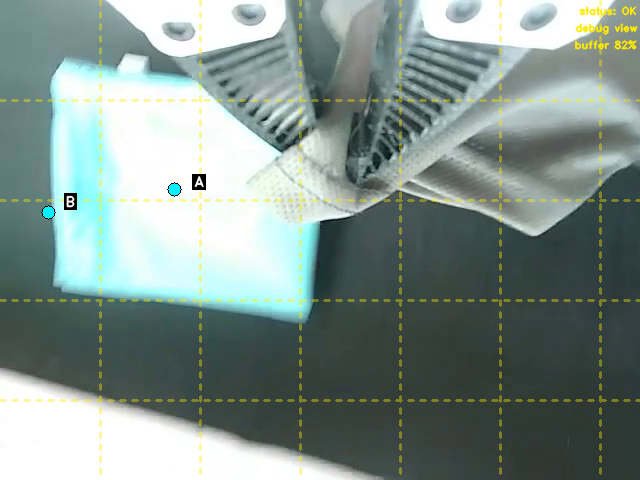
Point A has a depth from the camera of 29.1 cm.
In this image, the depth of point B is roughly 36.2 cm.
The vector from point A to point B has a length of 14.3 cm.
